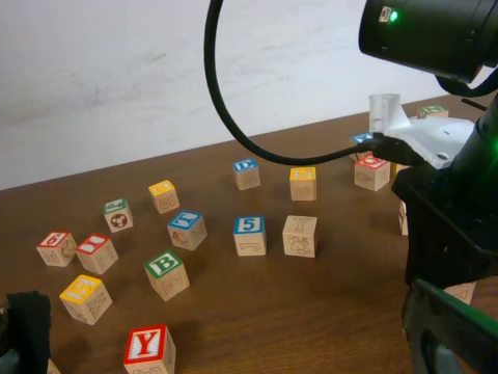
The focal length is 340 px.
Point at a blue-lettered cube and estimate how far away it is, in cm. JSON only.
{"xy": [249, 224], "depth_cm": 35.1}
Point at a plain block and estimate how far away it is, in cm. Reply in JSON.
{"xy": [300, 242], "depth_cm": 32.9}
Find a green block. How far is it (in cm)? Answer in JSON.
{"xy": [166, 261], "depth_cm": 32.6}
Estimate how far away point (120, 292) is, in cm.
34.5
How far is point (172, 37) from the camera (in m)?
0.53
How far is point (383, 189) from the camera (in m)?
0.41
